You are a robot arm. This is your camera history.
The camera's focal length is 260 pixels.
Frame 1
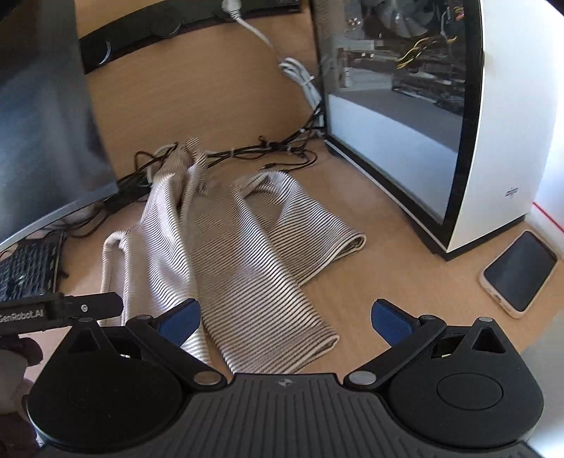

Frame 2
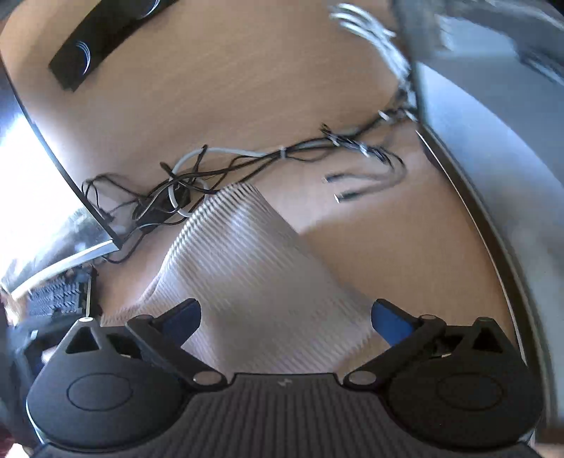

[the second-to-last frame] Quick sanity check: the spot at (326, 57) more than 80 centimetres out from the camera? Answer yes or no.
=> No.
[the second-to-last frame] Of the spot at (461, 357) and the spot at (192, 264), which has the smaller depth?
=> The spot at (461, 357).
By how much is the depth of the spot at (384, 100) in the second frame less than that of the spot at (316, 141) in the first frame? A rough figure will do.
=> 21 centimetres.
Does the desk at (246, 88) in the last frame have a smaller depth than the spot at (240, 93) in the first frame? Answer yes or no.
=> Yes.
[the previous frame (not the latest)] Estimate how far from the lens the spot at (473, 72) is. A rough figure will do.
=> 13 centimetres.
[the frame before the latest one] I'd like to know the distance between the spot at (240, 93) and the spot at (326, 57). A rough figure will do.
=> 20 centimetres.
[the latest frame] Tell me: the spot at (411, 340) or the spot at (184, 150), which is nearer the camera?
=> The spot at (411, 340).
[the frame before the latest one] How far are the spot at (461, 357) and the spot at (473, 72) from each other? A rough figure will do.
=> 20 centimetres.
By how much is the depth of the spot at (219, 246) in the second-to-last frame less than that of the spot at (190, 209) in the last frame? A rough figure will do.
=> 9 centimetres.
